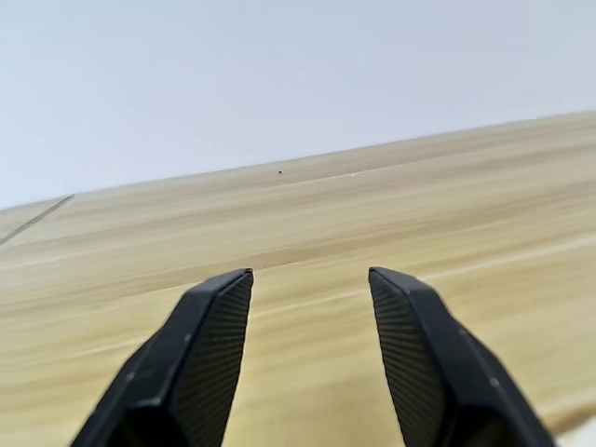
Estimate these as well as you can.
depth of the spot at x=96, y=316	9.2 inches
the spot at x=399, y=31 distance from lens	16.8 inches
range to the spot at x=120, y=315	9.1 inches
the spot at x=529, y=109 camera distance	20.6 inches
